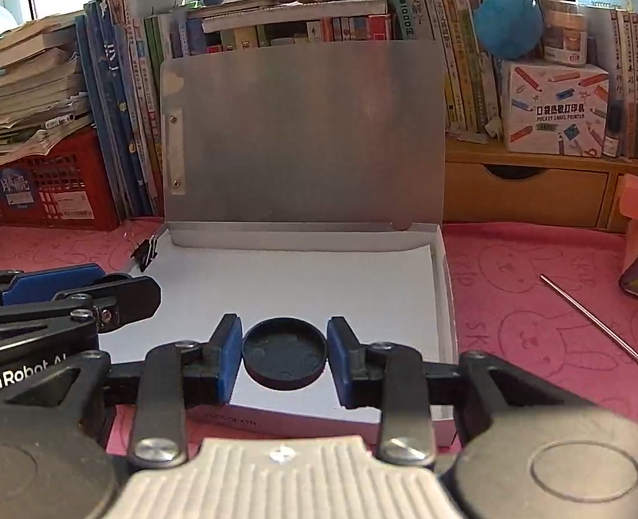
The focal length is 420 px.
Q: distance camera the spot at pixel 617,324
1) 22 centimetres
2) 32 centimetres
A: 2)
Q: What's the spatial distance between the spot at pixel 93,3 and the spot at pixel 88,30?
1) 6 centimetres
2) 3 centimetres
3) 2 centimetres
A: 2)
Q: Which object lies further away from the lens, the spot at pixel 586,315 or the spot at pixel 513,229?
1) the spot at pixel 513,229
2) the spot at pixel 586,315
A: 1)
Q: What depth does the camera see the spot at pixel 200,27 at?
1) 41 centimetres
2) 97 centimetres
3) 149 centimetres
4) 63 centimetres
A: 1)
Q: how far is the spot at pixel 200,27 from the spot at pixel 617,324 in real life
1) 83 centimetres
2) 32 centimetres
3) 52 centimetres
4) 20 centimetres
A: 3)
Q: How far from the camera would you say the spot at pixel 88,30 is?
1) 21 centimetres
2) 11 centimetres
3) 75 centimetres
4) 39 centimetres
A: 4)
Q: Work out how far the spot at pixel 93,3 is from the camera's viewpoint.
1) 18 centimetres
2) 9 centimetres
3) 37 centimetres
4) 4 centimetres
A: 3)
